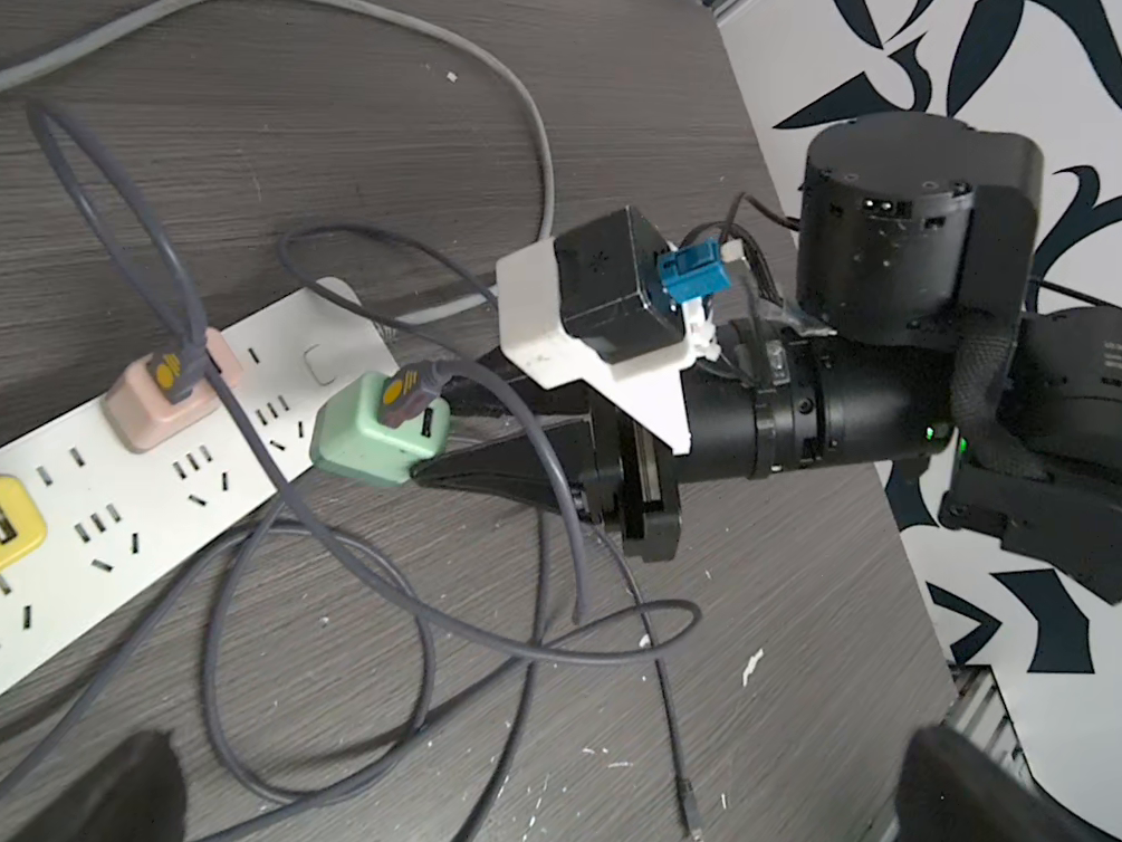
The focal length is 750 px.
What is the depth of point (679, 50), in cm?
75.8
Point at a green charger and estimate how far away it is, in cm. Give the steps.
Location: (371, 432)
Opposite edges: (319, 411), (434, 456)
Span in pixels = √((434 - 319)² + (456 - 411)²) = 123 px
Actual span ≈ 5.0 cm
Distance = focal length × actual span / span in pixels = 750 × 5.0 / 123 = 30.5 cm
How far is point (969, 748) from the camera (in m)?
0.08
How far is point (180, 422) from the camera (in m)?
0.29
